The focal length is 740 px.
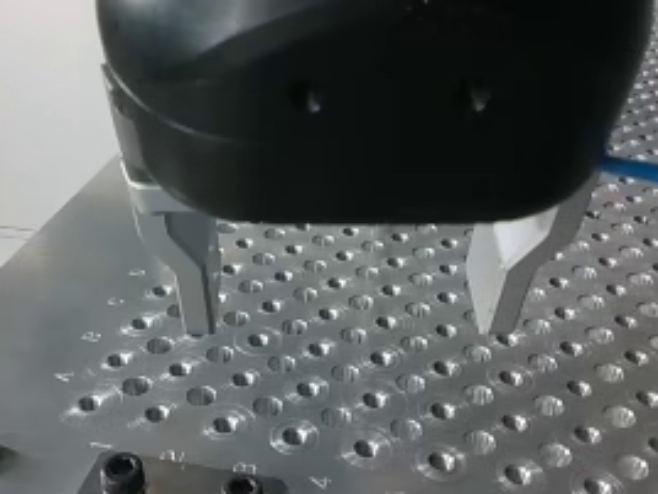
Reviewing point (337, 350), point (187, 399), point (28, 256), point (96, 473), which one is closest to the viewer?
point (96, 473)

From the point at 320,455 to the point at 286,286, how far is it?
8.3cm

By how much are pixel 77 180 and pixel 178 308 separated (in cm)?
131.8

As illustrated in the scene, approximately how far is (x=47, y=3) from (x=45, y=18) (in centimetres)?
2.8

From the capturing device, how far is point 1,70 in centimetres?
137.9

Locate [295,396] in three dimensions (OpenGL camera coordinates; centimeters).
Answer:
(-1.0, -4.4, -21.8)

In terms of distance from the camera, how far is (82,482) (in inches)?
7.02

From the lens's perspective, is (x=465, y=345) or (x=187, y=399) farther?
(x=465, y=345)

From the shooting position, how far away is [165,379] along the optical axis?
0.22 meters

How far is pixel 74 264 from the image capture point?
10.76 inches

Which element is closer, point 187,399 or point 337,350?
point 187,399

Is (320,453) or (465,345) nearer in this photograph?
(320,453)

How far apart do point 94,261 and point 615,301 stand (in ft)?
0.63

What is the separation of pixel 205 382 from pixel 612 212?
20.4cm

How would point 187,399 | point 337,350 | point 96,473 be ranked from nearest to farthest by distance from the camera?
point 96,473, point 187,399, point 337,350

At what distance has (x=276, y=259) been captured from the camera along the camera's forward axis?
11.22 inches

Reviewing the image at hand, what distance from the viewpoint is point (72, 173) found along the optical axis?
1.47 metres

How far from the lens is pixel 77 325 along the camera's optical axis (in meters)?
0.24

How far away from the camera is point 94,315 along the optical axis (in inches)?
9.72

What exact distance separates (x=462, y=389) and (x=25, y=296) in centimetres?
15.0

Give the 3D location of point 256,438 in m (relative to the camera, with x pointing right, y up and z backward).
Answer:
(-0.020, -0.053, -0.203)

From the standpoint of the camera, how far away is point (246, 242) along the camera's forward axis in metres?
0.29

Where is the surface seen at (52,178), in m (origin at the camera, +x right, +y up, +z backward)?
(-0.555, 0.138, -1.486)
